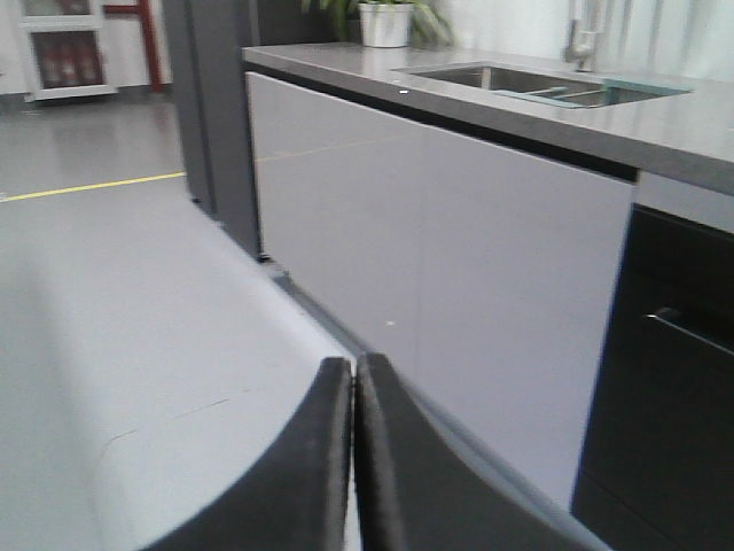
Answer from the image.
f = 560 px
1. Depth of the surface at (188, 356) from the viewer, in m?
1.71 m
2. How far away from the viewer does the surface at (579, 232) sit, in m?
0.90 m
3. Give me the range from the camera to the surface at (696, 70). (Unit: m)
1.30 m
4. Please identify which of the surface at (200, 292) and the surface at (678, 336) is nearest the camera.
the surface at (678, 336)
